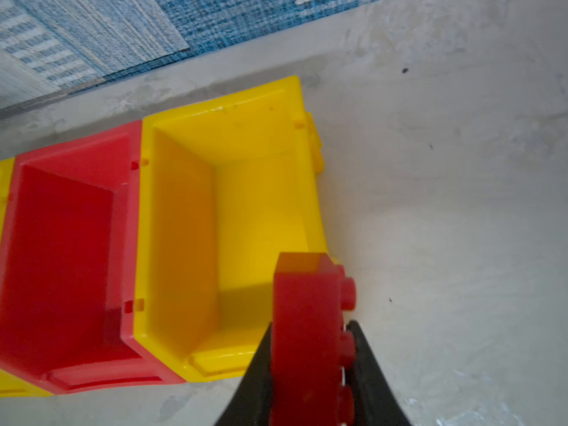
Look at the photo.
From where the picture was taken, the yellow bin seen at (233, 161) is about 9.4 in away.
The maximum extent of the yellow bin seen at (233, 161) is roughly 7.3 in.
